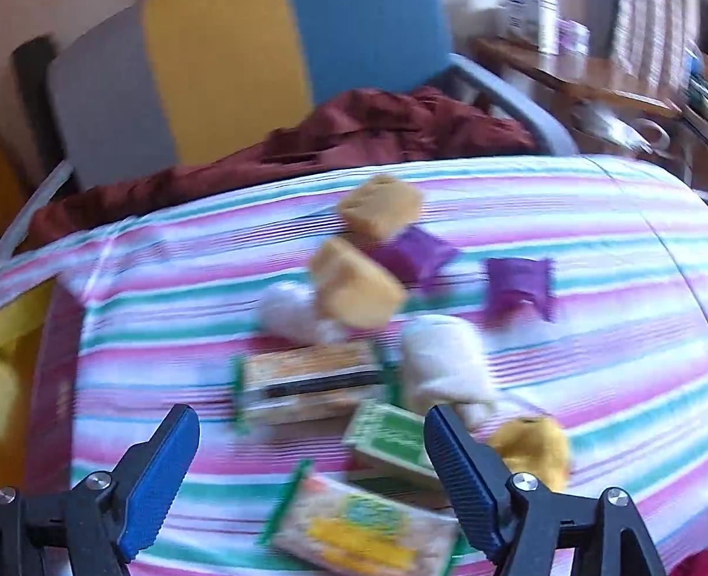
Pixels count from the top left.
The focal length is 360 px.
The camera is separated from the green box at (391, 442) by 18.3 cm.
From the lens, the spot at pixel (372, 84) is about 79.2 cm away.
The z-distance from the camera to the spot at pixel (597, 231) is 32.3 cm.
By my estimate, the spot at pixel (296, 77) is 76.4 cm from the camera.
The distance from the camera to the spot at pixel (204, 399) is 23.9 cm.
Between the spot at pixel (117, 50) and the spot at pixel (355, 487), the greater distance from the camera belongs to the spot at pixel (117, 50).
The camera is separated from the spot at pixel (582, 135) by 75.2 cm.
